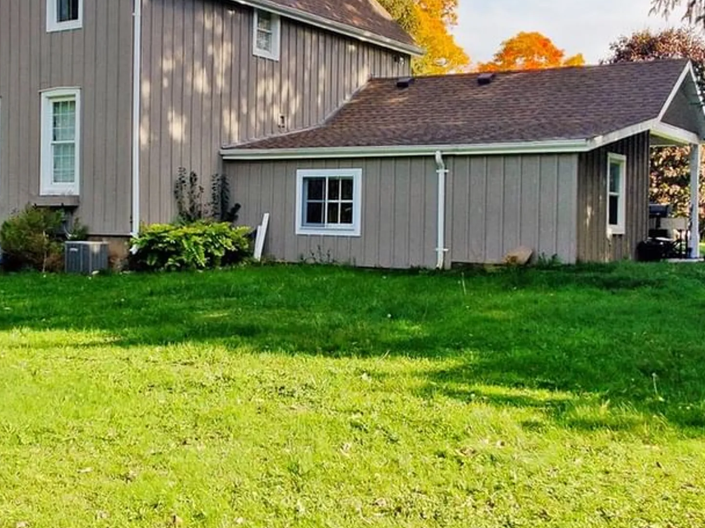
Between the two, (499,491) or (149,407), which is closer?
(499,491)

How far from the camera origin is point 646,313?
425 inches

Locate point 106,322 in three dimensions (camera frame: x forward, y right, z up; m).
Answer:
(10.61, -2.99, -0.70)

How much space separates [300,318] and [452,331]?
181 cm

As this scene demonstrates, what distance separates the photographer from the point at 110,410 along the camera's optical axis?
22.5 ft

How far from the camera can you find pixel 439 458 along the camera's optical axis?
19.7 feet

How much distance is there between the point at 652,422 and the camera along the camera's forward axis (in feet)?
22.6

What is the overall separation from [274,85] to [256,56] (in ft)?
2.63

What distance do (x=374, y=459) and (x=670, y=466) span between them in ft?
5.98

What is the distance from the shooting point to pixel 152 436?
6.31 metres

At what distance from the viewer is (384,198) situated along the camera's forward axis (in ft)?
54.8

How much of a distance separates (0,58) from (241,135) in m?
5.22

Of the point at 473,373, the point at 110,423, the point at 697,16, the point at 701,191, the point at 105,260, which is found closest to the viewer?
the point at 110,423

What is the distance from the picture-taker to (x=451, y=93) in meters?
19.3

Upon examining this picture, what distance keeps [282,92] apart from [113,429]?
45.9 ft

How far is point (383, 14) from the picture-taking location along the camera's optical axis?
23.8 m

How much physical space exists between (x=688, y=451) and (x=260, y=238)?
1230cm

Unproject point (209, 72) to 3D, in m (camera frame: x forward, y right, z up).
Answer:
(17.59, -2.89, 3.82)

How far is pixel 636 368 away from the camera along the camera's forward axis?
827 centimetres

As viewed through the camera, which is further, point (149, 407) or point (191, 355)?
point (191, 355)

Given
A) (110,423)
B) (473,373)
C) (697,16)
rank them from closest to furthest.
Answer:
1. (110,423)
2. (473,373)
3. (697,16)

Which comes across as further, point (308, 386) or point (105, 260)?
point (105, 260)

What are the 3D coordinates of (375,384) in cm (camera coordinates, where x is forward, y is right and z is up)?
(772, 16, -101)
